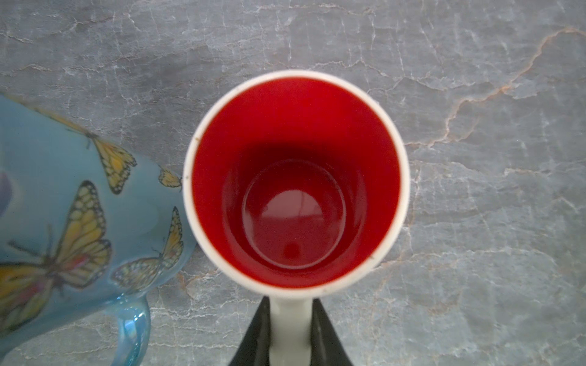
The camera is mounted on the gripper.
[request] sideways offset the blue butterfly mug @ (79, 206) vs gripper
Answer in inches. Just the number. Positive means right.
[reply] -2.8
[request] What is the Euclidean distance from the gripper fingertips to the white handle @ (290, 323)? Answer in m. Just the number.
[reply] 0.015
